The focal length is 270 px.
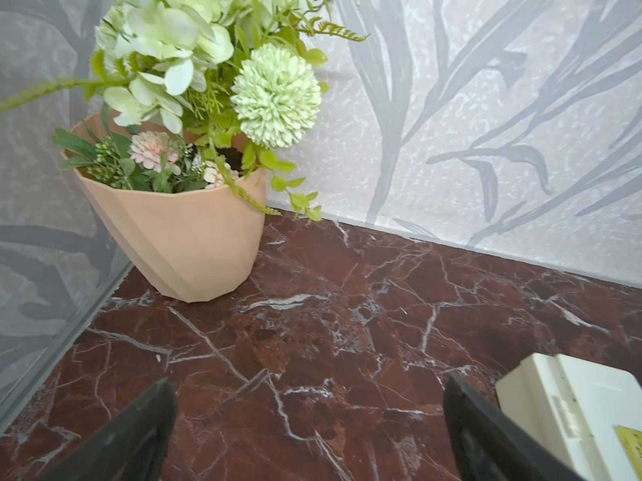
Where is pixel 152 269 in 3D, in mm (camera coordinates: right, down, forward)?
(-188, 31, 291)

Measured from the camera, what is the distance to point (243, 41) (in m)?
0.175

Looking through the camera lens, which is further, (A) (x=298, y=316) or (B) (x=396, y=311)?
(B) (x=396, y=311)

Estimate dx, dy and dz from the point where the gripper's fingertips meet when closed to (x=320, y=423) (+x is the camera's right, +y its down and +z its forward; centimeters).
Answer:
(0.3, 13.2, 19.2)

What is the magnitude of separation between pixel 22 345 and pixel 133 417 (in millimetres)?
376

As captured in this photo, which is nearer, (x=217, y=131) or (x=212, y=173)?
(x=217, y=131)

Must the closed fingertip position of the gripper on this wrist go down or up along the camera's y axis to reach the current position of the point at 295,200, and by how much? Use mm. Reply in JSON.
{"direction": "up", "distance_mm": 83}

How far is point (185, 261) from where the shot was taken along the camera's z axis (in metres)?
0.273

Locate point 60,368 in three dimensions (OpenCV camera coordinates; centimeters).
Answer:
(-28.0, 12.9, 27.6)

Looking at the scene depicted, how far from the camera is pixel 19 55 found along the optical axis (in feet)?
0.816

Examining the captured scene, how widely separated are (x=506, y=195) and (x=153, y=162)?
53.5 centimetres

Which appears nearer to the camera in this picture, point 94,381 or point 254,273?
point 94,381

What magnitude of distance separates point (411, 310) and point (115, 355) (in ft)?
1.257

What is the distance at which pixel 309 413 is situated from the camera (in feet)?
0.961

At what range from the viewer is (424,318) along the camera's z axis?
0.402 metres

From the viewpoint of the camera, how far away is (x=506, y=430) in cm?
7.1

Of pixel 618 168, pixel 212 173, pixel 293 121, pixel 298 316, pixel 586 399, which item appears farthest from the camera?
pixel 618 168

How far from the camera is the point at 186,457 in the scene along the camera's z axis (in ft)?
0.815

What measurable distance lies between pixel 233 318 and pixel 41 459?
0.657 ft

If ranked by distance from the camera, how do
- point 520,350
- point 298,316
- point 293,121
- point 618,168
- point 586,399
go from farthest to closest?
point 618,168 > point 520,350 > point 298,316 > point 586,399 > point 293,121

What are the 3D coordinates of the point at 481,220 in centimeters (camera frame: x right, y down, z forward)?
(29.9, -3.6, 52.2)

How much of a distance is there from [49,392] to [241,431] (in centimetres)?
19.9

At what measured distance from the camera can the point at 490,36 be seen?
0.354 m

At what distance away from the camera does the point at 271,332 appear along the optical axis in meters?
0.346

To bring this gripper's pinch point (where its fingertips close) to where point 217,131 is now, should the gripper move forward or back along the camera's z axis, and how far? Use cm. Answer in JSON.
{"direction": "forward", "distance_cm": 11.0}

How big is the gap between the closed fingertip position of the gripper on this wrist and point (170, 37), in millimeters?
180

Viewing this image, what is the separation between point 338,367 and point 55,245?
0.376 meters
